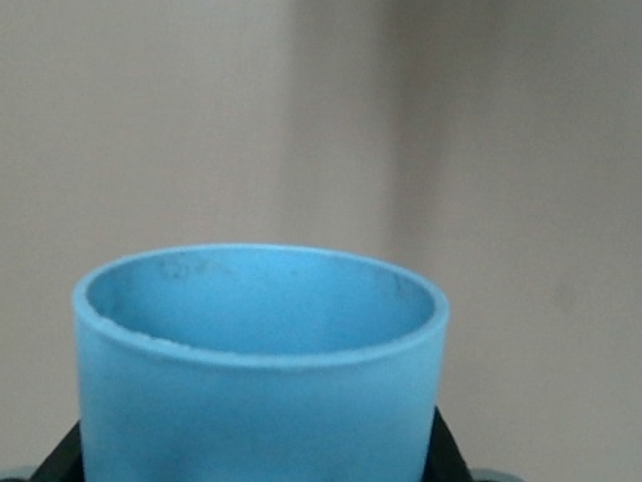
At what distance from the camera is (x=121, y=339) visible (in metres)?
0.094

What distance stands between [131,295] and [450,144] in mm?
351

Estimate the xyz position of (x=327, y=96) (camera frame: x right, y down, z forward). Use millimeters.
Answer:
(4, -107, 434)

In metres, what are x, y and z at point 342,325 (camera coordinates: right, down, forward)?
(0.005, 0.021, 0.149)

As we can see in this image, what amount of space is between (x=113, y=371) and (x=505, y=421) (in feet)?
1.484

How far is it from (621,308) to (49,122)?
1.523 feet

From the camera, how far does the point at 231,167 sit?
444 millimetres

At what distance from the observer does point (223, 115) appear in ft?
1.432

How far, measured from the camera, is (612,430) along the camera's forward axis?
1.615ft

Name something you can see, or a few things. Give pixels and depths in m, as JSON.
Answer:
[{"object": "cup", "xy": [261, 401], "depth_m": 0.091}]

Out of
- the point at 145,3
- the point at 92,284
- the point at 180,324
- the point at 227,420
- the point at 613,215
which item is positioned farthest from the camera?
the point at 613,215

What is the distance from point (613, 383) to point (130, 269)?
1.515ft

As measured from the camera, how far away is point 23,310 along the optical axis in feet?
1.529

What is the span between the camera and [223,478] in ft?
0.310

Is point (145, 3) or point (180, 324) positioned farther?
point (145, 3)

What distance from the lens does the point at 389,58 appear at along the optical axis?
16.90 inches

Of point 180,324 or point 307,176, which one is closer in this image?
point 180,324

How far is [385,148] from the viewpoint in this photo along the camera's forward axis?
1.453 ft
